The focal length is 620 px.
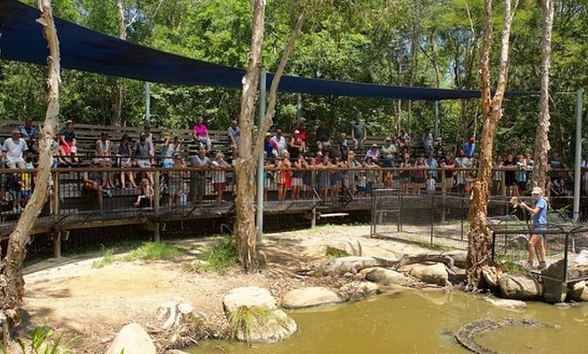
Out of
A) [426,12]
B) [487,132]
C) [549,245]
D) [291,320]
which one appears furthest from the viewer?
[426,12]

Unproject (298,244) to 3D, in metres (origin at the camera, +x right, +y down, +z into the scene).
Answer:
(0.08, 1.19, 10.95)

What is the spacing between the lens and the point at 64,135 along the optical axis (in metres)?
12.0

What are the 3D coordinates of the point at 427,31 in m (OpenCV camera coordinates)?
(5.32, -5.78, 24.31)

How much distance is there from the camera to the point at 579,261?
9250 millimetres

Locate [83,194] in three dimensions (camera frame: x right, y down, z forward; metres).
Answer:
(-3.11, 0.26, 9.31)

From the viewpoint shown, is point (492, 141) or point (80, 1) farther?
point (80, 1)

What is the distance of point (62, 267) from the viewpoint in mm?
8455

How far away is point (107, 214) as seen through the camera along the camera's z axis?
31.0 feet

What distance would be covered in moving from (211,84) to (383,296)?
5928 millimetres

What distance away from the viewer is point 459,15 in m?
21.8

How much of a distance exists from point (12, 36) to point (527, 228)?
26.6 ft

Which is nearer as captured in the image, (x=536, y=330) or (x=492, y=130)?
(x=536, y=330)

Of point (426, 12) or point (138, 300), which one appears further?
point (426, 12)

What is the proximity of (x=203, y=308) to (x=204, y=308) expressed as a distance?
0.03m

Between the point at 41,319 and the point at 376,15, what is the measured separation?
261 inches

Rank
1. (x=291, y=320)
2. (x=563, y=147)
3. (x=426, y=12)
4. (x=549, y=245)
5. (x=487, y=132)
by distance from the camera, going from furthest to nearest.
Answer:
1. (x=426, y=12)
2. (x=563, y=147)
3. (x=549, y=245)
4. (x=487, y=132)
5. (x=291, y=320)

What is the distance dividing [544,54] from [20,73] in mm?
14510

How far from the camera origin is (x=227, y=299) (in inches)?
281

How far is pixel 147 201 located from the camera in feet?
34.0

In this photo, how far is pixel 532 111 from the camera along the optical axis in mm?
21197

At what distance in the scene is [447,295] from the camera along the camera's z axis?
8.91 m

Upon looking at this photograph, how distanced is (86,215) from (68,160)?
2.94m
